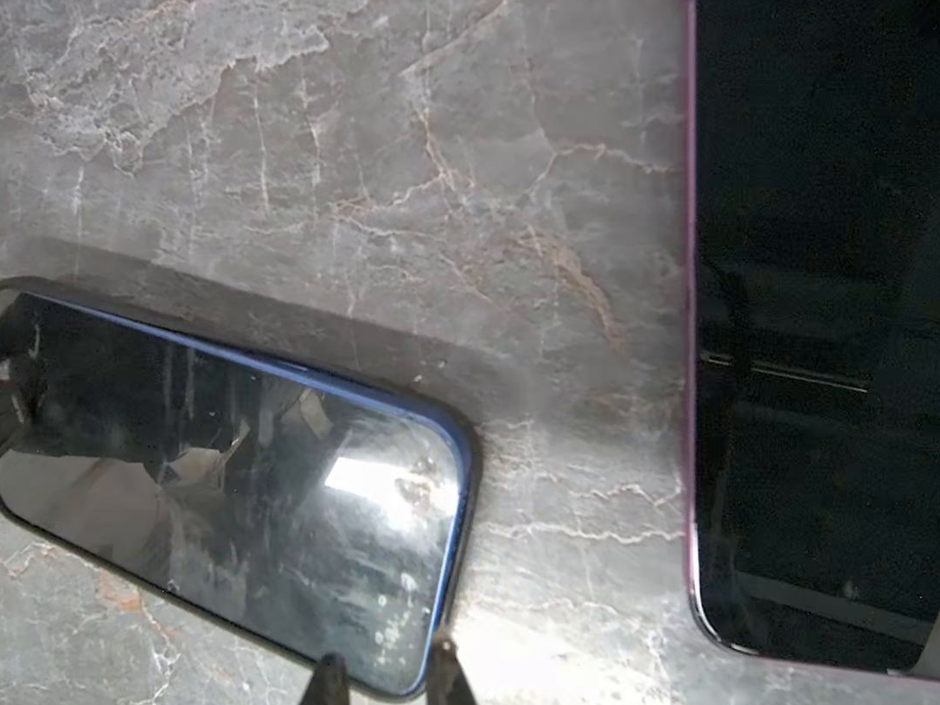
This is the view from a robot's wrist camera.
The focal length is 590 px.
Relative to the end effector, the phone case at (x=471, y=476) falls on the right.
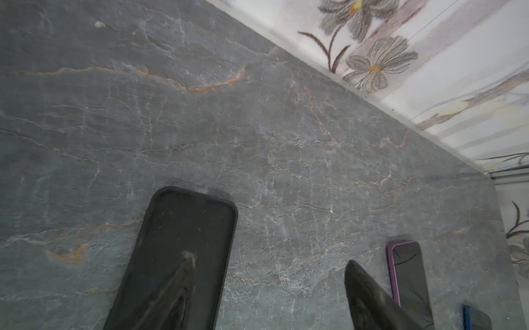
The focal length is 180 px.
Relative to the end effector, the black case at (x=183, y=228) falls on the left.
